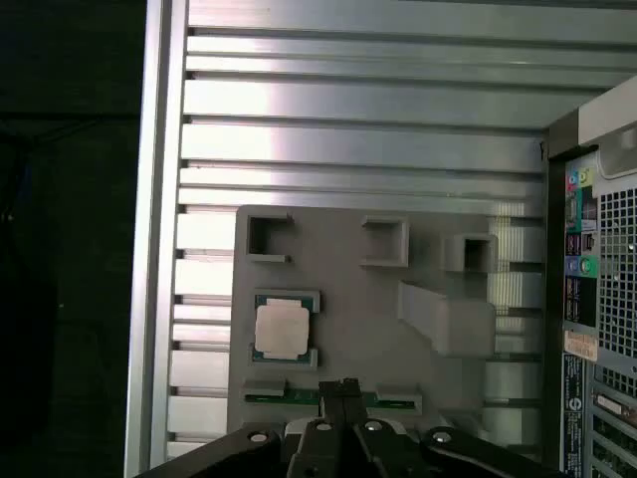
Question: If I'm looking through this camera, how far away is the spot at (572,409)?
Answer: 323 mm

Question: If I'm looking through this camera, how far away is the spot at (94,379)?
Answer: 1170 mm

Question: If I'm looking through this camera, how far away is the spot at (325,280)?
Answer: 339 mm

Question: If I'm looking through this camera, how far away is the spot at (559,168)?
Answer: 330 mm

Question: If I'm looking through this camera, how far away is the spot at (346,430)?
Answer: 120 mm

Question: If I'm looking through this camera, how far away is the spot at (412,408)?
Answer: 313 mm

